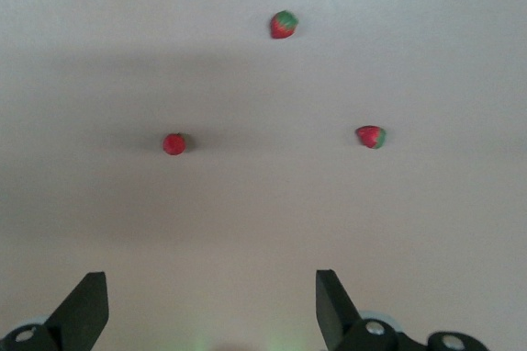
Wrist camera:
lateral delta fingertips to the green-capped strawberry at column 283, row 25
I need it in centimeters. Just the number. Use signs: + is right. 7.2
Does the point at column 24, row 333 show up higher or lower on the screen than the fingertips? lower
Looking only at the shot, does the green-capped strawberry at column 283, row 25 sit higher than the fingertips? yes
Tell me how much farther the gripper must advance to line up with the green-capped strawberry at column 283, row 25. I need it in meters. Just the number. 0.294
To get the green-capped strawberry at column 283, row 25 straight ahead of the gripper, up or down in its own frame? up
